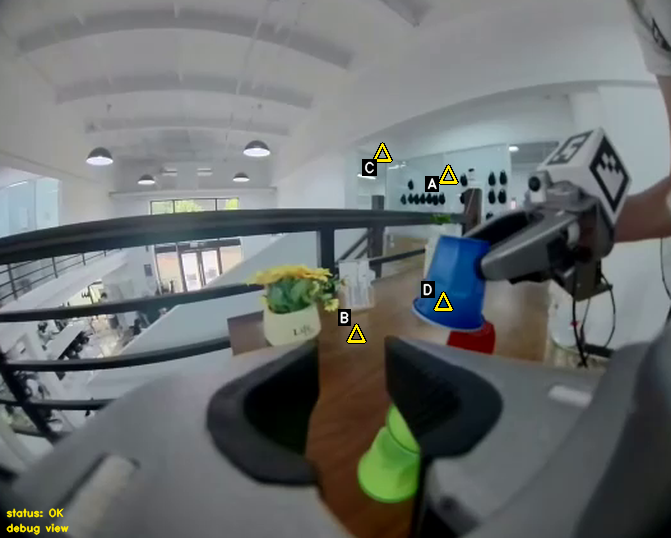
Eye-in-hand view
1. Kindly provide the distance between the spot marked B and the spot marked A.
about 4.03 m
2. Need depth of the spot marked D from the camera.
about 0.15 m
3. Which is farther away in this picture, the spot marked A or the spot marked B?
the spot marked A
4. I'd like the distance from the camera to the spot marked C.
about 3.71 m
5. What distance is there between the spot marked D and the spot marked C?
about 4.50 m
